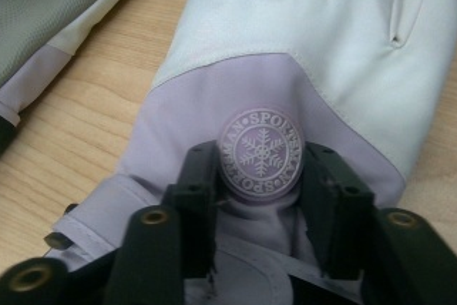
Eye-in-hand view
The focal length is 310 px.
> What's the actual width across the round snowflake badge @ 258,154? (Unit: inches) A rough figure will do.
1 inch
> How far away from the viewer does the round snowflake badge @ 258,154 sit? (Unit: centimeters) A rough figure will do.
9 centimeters
